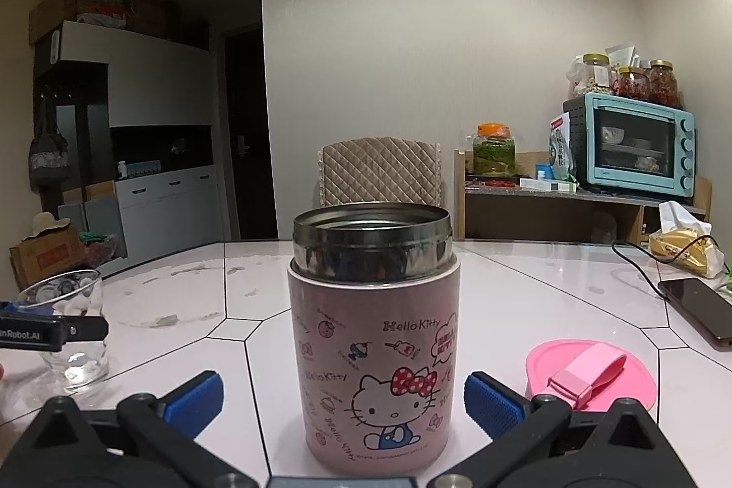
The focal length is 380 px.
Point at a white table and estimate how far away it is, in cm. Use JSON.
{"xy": [543, 290], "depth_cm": 40.6}
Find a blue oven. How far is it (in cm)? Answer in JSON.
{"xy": [639, 146], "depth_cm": 85.5}
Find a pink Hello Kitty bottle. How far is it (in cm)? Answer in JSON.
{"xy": [374, 345], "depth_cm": 15.2}
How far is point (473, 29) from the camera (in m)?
1.093
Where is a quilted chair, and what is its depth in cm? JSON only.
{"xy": [382, 174], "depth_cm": 124.0}
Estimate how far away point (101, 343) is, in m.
0.261
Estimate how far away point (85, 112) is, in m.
1.887
